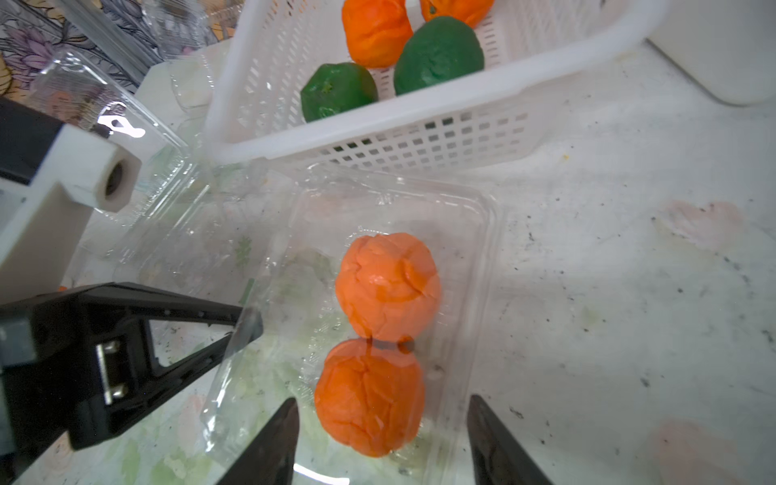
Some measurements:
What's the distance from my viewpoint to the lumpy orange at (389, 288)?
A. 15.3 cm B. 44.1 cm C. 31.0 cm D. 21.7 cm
A
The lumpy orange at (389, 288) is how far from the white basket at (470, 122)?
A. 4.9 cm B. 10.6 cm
B
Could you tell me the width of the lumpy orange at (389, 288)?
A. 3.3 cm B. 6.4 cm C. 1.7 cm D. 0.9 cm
B
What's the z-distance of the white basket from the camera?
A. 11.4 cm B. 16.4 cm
B
